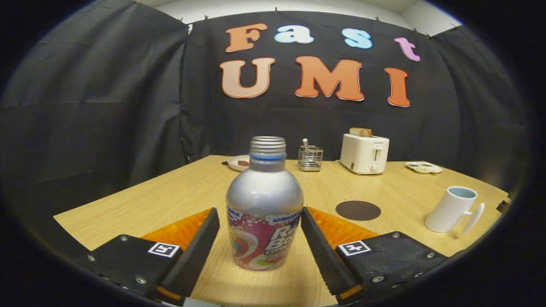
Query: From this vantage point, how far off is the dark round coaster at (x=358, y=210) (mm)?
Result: 305 millimetres
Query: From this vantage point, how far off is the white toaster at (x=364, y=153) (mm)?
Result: 511 millimetres
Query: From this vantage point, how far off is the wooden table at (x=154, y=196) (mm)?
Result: 352 millimetres
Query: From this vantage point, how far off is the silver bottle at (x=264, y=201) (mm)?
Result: 124 millimetres
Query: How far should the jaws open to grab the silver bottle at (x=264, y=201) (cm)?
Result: 6 centimetres
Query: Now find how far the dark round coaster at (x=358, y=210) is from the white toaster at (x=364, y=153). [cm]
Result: 28 centimetres
